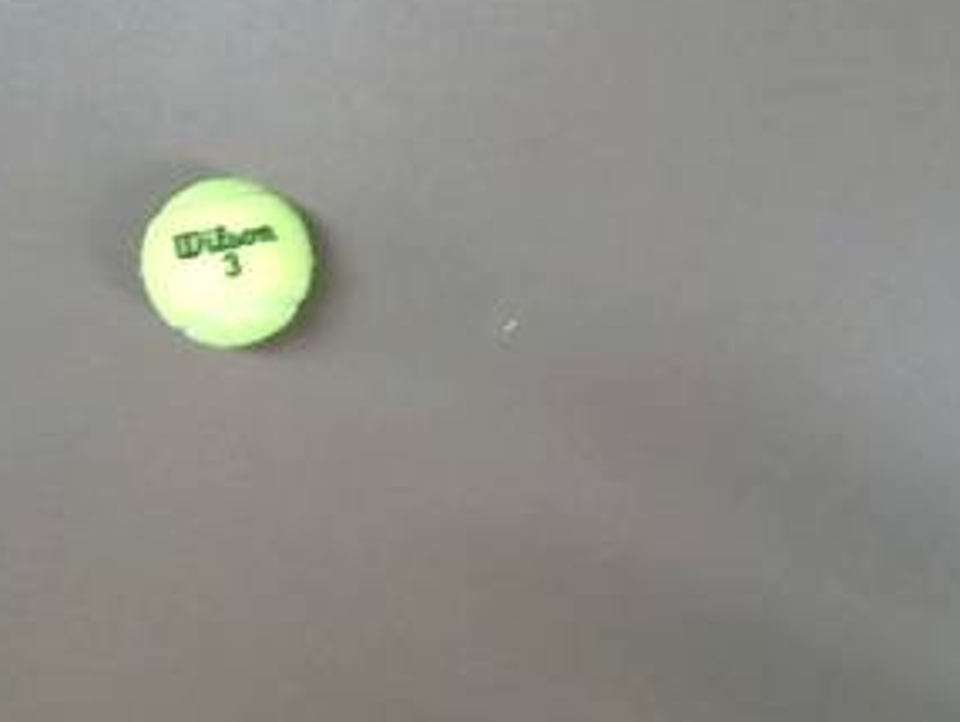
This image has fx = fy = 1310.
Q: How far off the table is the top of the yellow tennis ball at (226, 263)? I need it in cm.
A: 6.2 cm
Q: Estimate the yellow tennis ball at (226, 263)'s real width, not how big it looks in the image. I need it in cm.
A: 6.7 cm
